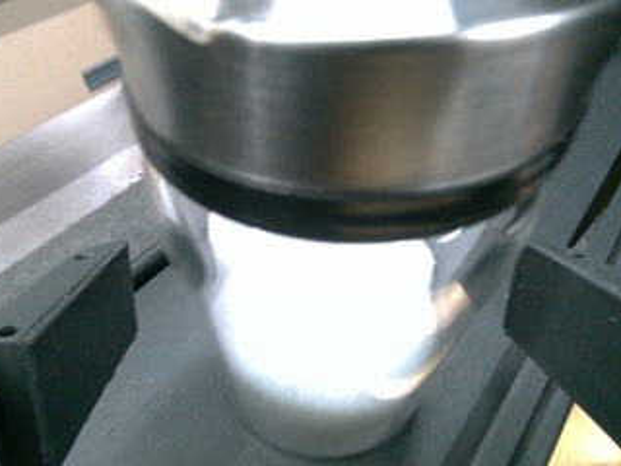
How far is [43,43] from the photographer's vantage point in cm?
115.8

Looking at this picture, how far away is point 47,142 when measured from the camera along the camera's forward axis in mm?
1592

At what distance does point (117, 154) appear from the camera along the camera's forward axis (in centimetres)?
158.0

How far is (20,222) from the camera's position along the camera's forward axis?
135.0 centimetres

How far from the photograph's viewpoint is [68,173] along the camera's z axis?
1.498 m

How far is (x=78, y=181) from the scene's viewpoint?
1.483 m

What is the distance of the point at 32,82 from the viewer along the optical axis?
117.6 centimetres

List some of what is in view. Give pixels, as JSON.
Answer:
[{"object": "shelf", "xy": [583, 142]}]
